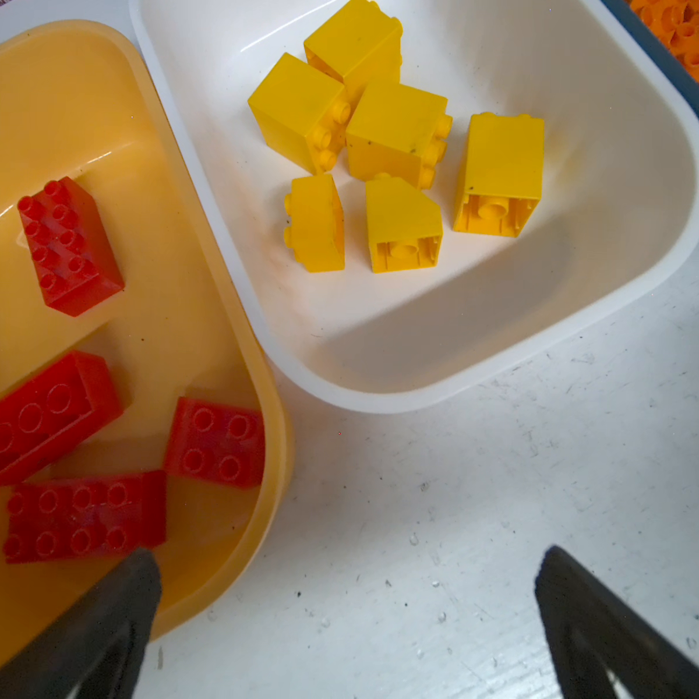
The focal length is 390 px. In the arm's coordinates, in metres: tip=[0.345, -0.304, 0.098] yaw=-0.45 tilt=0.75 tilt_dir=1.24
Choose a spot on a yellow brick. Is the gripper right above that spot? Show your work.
Yellow brick: at (503, 166)
Spot straight below the gripper: (363, 515)
Offset right in the image ≈ 0.064 m
Offset up in the image ≈ 0.135 m
Image right, in the arm's axes = (cos(yaw), sin(yaw)) = (cos(-0.45), sin(-0.45)) = (0.900, -0.435)
Image up, in the arm's axes = (-sin(yaw), cos(yaw)) = (0.435, 0.900)
Move = offset right · image right + offset up · image up = 0.064 · (0.900, -0.435) + 0.135 · (0.435, 0.900) = (0.116, 0.094) m
New position = tip + move = (0.345, -0.304) + (0.116, 0.094) = (0.461, -0.210) m
Distance to move = √(0.116² + 0.094²) = 0.149 m
Lined up (within 0.02 m)? 0.149 ≥ 0.02, so no
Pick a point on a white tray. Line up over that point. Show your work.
White tray: at (382, 343)
Spot straight below the gripper: (363, 515)
Offset right in the image ≈ 0.010 m
Offset up in the image ≈ 0.073 m
Image right, in the arm's axes = (cos(yaw), sin(yaw)) = (cos(-0.45), sin(-0.45)) = (0.900, -0.435)
Image up, in the arm's axes = (-sin(yaw), cos(yaw)) = (0.435, 0.900)
Move = offset right · image right + offset up · image up = 0.010 · (0.900, -0.435) + 0.073 · (0.435, 0.900) = (0.041, 0.061) m
New position = tip + move = (0.345, -0.304) + (0.041, 0.061) = (0.386, -0.243) m
Distance to move = √(0.041² + 0.061²) = 0.073 m
Lined up before moving (within 0.02 m)? 0.073 ≥ 0.02, so no
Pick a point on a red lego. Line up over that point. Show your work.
Red lego: at (41, 420)
Spot straight below the gripper: (363, 515)
Offset right in the image ≈ -0.146 m
Offset up in the image ≈ 0.038 m
Image right, in the arm's axes = (cos(yaw), sin(yaw)) = (cos(-0.45), sin(-0.45)) = (0.900, -0.435)
Image up, in the arm's axes = (-sin(yaw), cos(yaw)) = (0.435, 0.900)
Move = offset right · image right + offset up · image up = -0.146 · (0.900, -0.435) + 0.038 · (0.435, 0.900) = (-0.115, 0.098) m
New position = tip + move = (0.345, -0.304) + (-0.115, 0.098) = (0.230, -0.206) m
Distance to move = √((-0.115)² + 0.098²) = 0.151 m
Lined up before moving (within 0.02 m)? 0.151 ≥ 0.02, so no
